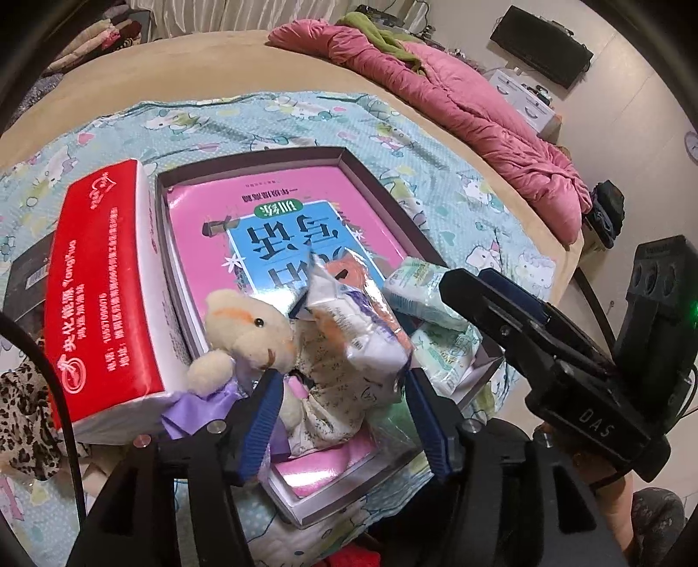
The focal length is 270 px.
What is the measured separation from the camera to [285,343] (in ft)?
0.424

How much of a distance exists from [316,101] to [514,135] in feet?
1.968

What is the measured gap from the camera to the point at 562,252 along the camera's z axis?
499 millimetres

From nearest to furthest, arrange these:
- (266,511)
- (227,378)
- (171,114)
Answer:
(227,378), (266,511), (171,114)

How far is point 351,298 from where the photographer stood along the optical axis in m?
0.150

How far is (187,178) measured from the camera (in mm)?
210

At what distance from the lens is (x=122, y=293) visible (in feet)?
0.301

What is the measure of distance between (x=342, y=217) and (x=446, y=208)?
175mm

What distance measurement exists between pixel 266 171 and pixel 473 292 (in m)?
0.255

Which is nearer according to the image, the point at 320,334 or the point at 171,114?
the point at 320,334

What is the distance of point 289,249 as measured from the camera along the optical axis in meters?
0.228

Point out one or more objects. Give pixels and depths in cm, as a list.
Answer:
- cream teddy bear (249, 332): 12.2 cm
- white-purple packet (362, 323): 13.6 cm
- pink quilt (458, 109): 52.9 cm
- shallow box (375, 188): 28.3 cm

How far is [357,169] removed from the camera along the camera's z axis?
29.3cm

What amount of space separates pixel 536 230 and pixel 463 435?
582 millimetres

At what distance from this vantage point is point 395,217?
27.7 centimetres

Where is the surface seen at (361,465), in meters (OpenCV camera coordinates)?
(0.010, 0.110, 0.160)

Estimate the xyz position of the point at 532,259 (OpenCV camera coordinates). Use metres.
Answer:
(0.324, -0.080, 0.380)

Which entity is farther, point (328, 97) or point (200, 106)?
point (328, 97)
